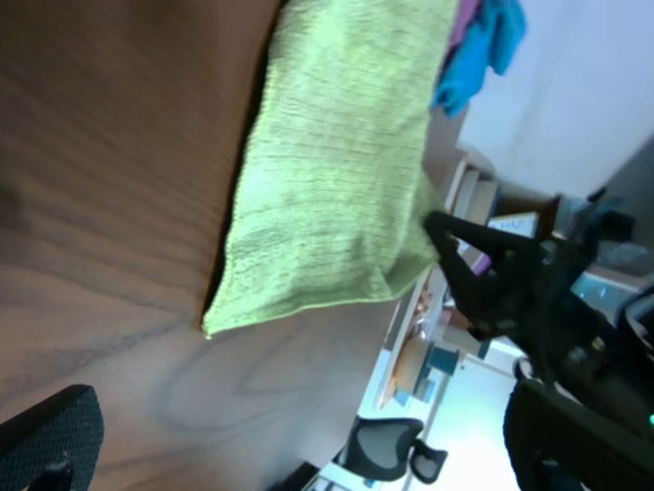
Depth reading at point (x=634, y=283)? -> I'd estimate 2085 millimetres.
Give me the range from the camera to point (x=285, y=277). -> Around 287 millimetres.
I need to know: is point (x=549, y=250) over 100 millimetres from the camera? Reply YES or NO. -> YES
closer to camera: point (x=359, y=449) or point (x=259, y=237)? -> Looks like point (x=259, y=237).
Estimate depth: point (x=91, y=179). -> I'd estimate 133 millimetres.
